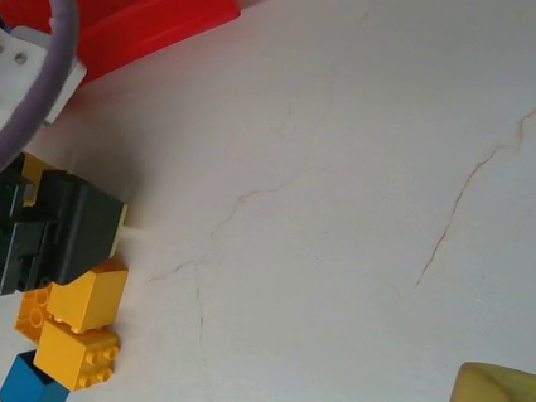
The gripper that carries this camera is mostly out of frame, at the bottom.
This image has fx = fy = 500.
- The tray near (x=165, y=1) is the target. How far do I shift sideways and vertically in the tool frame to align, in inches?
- left: 0.9 inches; up: 2.0 inches
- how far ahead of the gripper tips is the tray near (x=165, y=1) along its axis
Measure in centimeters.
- 21.6 centimeters
